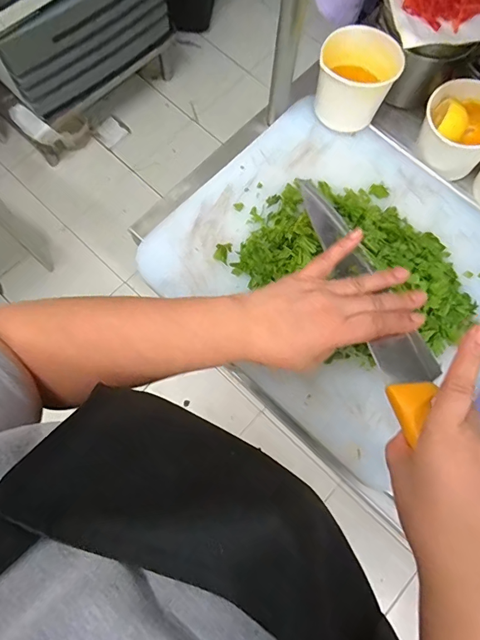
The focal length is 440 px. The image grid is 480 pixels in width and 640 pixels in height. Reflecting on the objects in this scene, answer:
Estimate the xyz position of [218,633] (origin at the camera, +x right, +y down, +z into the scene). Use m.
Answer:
(-0.009, 0.138, 0.194)

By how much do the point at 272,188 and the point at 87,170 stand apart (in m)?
1.156

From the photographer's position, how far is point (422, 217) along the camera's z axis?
1.749 feet

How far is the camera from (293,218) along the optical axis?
51.7 cm

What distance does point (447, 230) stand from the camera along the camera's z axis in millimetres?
531

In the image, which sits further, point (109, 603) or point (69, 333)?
point (69, 333)

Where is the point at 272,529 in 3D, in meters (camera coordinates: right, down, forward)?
(0.016, 0.102, 0.215)

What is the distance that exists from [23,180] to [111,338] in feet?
4.665

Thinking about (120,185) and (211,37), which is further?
(211,37)

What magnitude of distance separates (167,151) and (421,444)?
140.3 cm

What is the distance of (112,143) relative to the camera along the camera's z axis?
1502 mm

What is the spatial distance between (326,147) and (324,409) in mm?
327

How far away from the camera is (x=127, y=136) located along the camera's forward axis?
153.4 cm

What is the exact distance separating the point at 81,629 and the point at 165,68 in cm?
175.7

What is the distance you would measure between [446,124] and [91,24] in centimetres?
113.8

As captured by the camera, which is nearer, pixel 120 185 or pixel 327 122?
pixel 327 122

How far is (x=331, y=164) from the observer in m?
0.549

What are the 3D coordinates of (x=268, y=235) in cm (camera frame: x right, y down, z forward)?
(3.3, -9.7, 50.8)

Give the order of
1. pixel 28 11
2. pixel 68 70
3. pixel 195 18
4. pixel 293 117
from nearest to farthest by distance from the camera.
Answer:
pixel 293 117 → pixel 28 11 → pixel 68 70 → pixel 195 18

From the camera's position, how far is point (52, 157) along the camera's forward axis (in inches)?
57.74

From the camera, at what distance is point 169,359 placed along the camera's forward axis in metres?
0.364

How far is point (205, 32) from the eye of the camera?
1.742 meters

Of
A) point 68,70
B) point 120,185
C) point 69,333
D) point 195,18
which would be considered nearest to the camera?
point 69,333
